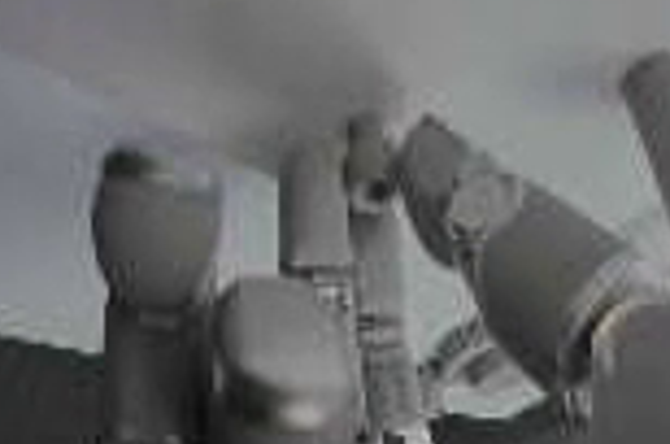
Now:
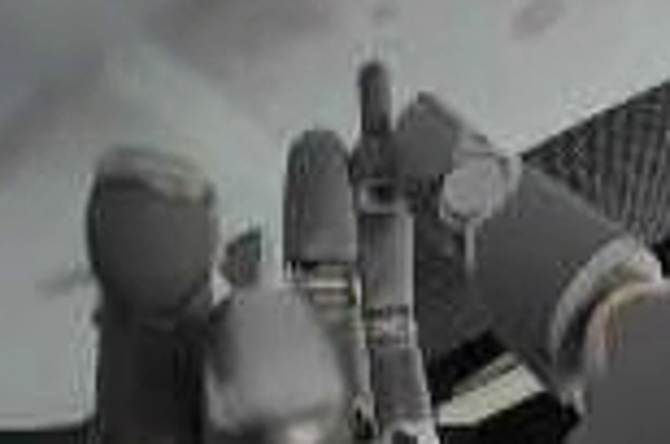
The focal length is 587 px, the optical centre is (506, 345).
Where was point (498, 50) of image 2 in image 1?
out of view
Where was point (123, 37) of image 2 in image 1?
out of view
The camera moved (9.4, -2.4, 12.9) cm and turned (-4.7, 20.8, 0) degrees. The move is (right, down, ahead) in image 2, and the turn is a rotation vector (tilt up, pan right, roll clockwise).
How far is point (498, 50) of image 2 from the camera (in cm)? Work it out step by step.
In image 1: out of view, so can't triangulate
Estimated depth ≈ 17.5 cm
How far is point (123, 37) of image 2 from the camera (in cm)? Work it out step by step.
In image 1: out of view, so can't triangulate
Estimated depth ≈ 10.3 cm
